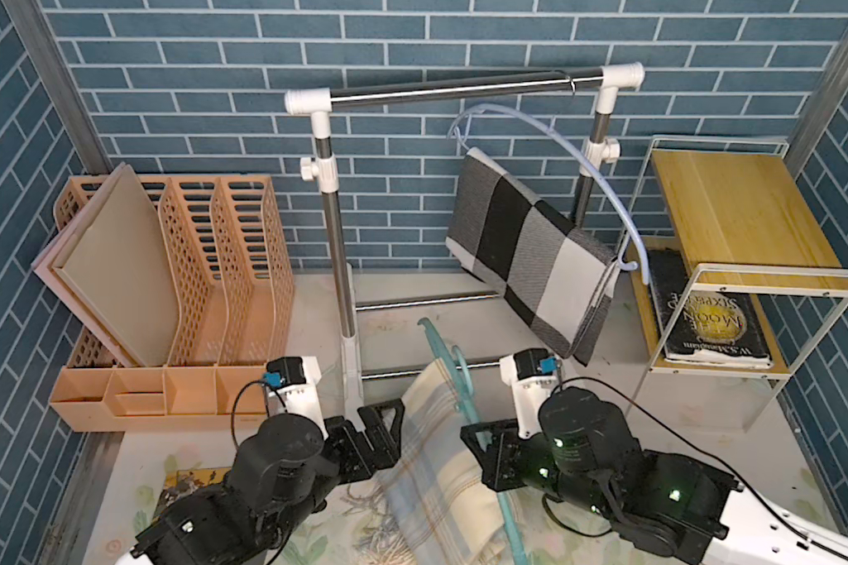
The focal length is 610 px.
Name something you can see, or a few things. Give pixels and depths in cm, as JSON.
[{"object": "beige flat board", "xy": [120, 278], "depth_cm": 100.5}]
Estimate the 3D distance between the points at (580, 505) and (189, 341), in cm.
76.6
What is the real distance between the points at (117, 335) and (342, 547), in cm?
46.3
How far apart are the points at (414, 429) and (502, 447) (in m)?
0.281
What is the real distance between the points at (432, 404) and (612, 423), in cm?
36.6
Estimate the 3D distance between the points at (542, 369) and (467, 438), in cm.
13.1
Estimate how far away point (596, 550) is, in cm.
88.7
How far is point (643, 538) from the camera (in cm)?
51.3
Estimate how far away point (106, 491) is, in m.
0.940
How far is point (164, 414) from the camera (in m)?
0.970
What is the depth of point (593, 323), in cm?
91.9
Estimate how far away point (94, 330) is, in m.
0.904
